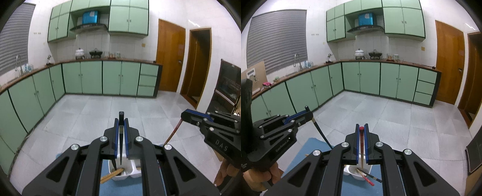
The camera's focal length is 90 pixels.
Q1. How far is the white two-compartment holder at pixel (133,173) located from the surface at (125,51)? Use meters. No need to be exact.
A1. approximately 2.3 metres

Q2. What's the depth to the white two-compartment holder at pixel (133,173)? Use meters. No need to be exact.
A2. approximately 0.2 metres

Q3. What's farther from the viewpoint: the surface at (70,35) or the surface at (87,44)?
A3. the surface at (87,44)

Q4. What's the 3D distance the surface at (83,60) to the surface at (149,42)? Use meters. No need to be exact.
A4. approximately 1.6 metres

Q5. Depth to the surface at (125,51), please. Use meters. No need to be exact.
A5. approximately 2.0 metres

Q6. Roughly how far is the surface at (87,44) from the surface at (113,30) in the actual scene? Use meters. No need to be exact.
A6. approximately 0.9 metres

